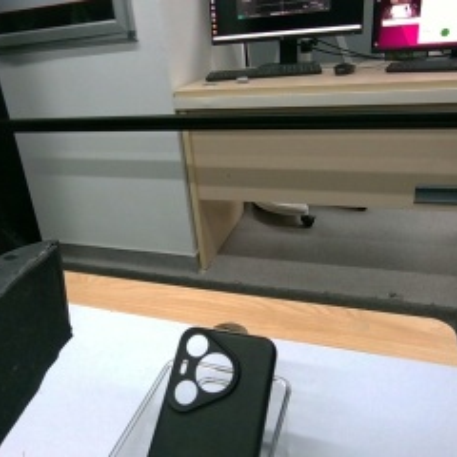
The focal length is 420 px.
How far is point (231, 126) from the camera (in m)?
1.120
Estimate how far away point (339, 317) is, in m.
0.501
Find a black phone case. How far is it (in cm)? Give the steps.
Location: (208, 425)
Endpoints: (166, 389), (267, 407)
Apparent span = sqrt((267 - 166)^2 + (407 - 389)^2) = 103 px
Actual span: about 7.6 cm
Depth = focal length * actual span / apparent span = 420 * 7.6 / 103 = 31.0 cm
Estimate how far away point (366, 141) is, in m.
1.338
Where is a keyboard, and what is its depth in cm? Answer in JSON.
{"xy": [271, 71], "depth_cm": 157.7}
